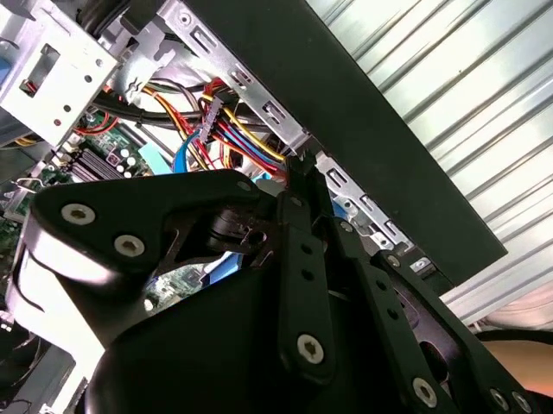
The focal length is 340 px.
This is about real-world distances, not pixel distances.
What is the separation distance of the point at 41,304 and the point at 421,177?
0.166m

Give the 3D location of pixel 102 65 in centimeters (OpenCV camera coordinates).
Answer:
(-8.3, -6.7, 16.2)

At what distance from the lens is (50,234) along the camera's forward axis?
0.065 metres

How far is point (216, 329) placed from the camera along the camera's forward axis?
0.223 ft

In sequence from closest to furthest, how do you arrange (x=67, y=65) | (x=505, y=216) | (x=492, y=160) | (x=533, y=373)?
(x=67, y=65)
(x=492, y=160)
(x=505, y=216)
(x=533, y=373)

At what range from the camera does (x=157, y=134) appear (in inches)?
13.30

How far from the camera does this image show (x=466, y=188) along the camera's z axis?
1.221 feet

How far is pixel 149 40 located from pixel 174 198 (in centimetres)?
20.9

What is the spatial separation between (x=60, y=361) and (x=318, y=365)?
1.423ft

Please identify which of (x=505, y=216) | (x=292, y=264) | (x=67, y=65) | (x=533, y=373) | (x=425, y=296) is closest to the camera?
(x=292, y=264)

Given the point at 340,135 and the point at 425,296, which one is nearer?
the point at 425,296

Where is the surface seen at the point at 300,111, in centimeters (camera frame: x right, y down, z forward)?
(1.2, -4.4, 16.1)

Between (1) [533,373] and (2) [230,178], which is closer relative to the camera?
(2) [230,178]

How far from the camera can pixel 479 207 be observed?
15.07 inches

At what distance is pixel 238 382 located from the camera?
61 millimetres

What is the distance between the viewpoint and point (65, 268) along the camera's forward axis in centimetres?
6.8

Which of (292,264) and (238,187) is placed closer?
(292,264)

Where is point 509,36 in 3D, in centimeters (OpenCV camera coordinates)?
(20.8, -15.0, 30.1)

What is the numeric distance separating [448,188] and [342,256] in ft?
0.334

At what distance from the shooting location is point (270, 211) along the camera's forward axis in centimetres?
11.9

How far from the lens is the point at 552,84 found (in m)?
0.319

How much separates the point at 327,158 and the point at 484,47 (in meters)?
0.239

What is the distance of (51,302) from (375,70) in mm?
318
